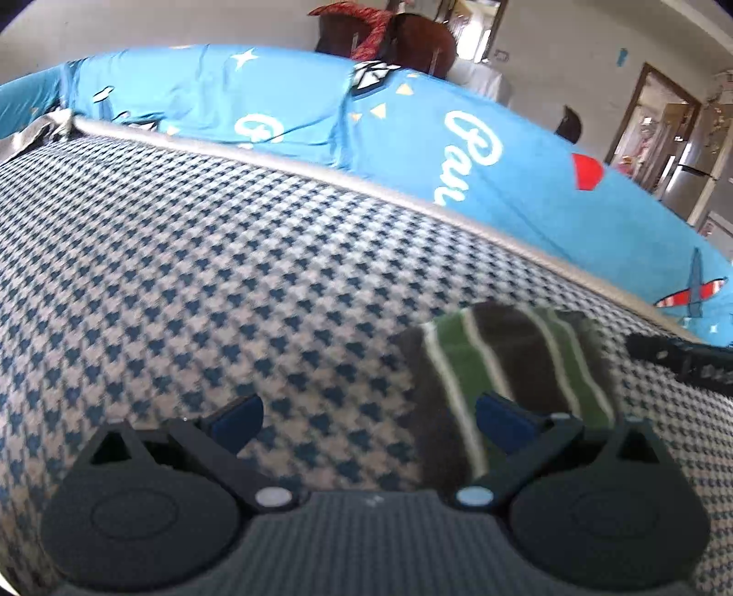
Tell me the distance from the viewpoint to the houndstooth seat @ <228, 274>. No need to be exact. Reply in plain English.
The camera is 26 cm from the houndstooth seat @ <228, 274>.

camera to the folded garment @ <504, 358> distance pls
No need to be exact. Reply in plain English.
About 20 cm.

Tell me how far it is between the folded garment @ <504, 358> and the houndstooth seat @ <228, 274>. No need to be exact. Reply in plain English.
My estimate is 22 cm.

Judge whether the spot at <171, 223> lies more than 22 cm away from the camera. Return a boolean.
True

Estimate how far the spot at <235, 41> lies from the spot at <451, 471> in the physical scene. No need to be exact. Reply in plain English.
It's about 173 cm.

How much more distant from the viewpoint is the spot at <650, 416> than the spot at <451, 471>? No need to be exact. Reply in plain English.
By about 8 cm.

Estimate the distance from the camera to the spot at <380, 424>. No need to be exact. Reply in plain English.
That's 20 cm.

